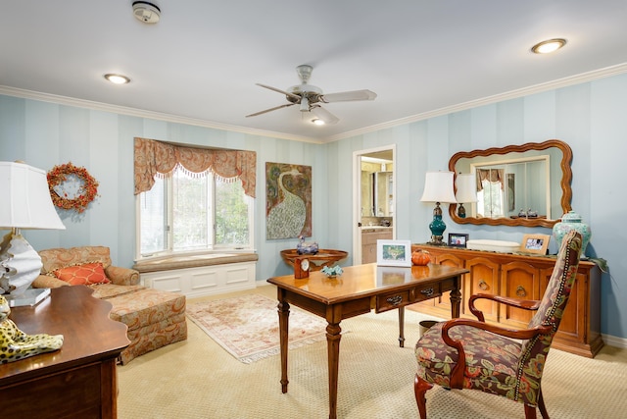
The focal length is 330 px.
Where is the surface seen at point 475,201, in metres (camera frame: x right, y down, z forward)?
(1.93, -0.09, 3.92)

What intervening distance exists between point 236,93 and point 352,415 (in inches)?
126

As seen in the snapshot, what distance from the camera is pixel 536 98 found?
3.45m

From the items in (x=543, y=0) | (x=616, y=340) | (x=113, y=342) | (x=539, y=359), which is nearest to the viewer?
(x=113, y=342)

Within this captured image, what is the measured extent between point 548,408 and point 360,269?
1.47m

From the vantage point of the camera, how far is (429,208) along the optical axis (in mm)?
4414

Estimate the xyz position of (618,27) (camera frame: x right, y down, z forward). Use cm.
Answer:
(214, -127, 231)

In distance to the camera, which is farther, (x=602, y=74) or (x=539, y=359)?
(x=602, y=74)

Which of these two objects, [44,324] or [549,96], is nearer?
[44,324]

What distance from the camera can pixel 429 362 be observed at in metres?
1.83

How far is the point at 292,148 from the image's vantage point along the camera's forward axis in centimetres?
577

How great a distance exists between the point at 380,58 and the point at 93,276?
3.59 m

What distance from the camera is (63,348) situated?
107cm

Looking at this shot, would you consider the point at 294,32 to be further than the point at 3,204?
Yes

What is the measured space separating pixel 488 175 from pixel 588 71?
50.6 inches

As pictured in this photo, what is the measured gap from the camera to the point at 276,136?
555 cm

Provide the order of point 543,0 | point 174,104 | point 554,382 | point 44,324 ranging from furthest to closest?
point 174,104 → point 554,382 → point 543,0 → point 44,324

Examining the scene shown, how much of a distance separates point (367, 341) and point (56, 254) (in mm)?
3387

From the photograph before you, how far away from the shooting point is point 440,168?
14.1ft

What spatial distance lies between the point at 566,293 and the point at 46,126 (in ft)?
16.2

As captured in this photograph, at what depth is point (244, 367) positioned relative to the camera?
2.63 meters

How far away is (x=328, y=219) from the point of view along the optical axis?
6141 millimetres

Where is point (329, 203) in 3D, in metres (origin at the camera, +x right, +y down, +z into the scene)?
(0.30, -0.11, 6.11)
